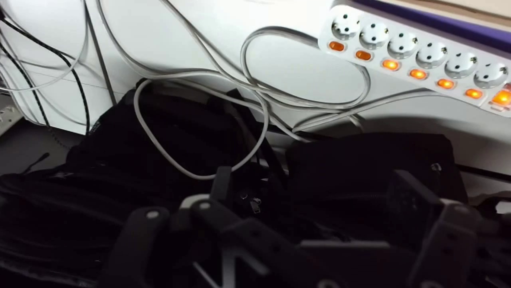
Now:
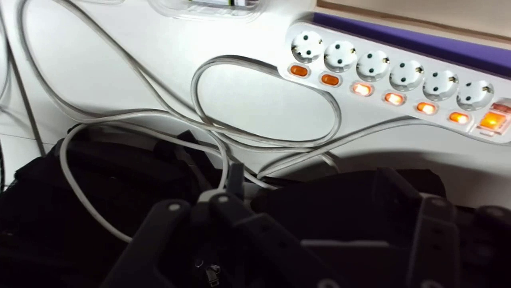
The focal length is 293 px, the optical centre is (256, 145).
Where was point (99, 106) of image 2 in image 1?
[161, 64]
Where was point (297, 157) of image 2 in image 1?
[328, 116]
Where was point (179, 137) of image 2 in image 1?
[228, 94]
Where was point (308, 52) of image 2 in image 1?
[346, 29]
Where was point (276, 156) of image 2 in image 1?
[309, 114]
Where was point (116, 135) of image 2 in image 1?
[175, 89]
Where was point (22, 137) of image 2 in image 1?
[97, 86]
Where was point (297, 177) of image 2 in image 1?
[326, 133]
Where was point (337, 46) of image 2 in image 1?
[372, 25]
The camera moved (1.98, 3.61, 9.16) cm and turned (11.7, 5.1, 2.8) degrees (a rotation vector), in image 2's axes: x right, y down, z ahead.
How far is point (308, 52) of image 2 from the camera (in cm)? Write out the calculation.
Same point in image 1: (346, 29)
Lens distortion: small
Corrected for the turn = (346, 29) rotated by (-11.7, -5.1, -2.8) degrees = (310, 92)
Disparity in y = 92 - 52 = 40 px
Pixels from centre = 92 - 145 = -53 px
Depth = (focal length · move down - pixels from centre · move ahead) / disparity = (293 · 3.61 - (-53) · 9.16) / 40 = (1057.73 - (-485.48)) / 40 = 1543.21 / 40 = 38.6 cm
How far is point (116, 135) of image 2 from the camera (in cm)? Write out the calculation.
Same point in image 1: (175, 89)
Lens distortion: small
Corrected for the turn = (175, 89) rotated by (-11.7, -5.1, -2.8) degrees = (146, 153)
Disparity in x = 146 - 116 = 30 px
Pixels from centre = 146 - 256 = -110 px
Depth = (focal length · move right - pixels from centre · move ahead) / disparity = (293 · 1.98 - (-110) · 9.16) / 30 = (580.14 - (-1007.6)) / 30 = 1587.74 / 30 = 52.9 cm
